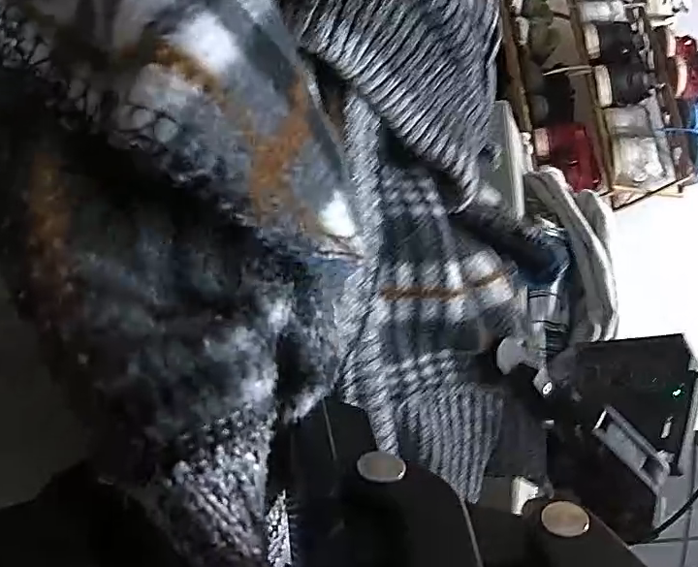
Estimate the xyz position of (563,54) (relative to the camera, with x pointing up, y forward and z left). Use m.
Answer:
(0.666, 1.653, -0.682)

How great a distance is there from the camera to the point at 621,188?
148.1 cm

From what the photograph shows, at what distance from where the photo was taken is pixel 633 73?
147.3cm

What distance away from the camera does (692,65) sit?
1.425m

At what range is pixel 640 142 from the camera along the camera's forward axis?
1.457 meters

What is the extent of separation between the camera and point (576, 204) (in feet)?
2.168

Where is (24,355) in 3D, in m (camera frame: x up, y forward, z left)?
(-0.021, 0.138, 0.083)

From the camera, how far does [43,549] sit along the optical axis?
66 mm

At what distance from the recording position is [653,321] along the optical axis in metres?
1.749

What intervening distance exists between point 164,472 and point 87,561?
1.6 centimetres

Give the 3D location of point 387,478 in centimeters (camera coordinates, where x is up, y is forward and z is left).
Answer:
(-3.0, 8.8, -0.7)

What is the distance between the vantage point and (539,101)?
1672mm

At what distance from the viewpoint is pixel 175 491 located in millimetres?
75
